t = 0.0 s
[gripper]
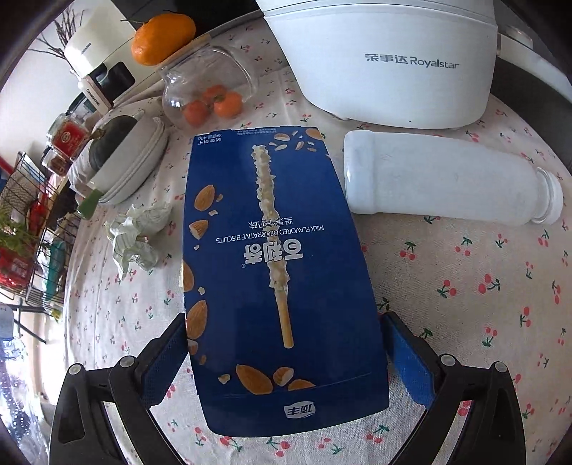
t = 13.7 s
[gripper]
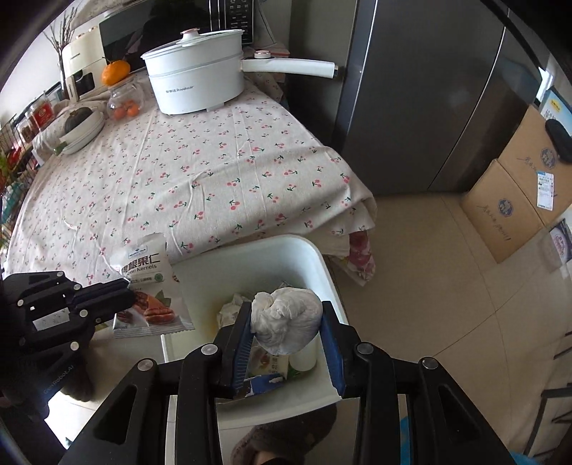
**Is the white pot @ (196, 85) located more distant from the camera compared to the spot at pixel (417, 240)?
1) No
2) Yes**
1) No

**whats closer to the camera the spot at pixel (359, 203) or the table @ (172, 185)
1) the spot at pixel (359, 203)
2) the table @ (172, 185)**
2) the table @ (172, 185)

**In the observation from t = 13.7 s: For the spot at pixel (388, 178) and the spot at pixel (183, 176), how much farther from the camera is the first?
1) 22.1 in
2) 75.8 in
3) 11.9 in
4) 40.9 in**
3) 11.9 in

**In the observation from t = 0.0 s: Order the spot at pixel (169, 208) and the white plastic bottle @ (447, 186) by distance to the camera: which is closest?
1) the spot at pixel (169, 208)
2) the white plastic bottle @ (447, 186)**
2) the white plastic bottle @ (447, 186)

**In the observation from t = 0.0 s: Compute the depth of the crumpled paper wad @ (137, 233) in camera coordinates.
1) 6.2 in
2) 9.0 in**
1) 6.2 in

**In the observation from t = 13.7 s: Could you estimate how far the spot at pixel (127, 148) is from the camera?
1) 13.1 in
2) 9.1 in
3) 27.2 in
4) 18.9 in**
1) 13.1 in

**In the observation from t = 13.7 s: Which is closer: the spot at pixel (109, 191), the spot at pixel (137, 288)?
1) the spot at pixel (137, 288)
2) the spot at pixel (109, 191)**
1) the spot at pixel (137, 288)

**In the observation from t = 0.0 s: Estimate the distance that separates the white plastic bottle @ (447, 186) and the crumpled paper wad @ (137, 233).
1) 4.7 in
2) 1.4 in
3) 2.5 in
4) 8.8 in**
4) 8.8 in

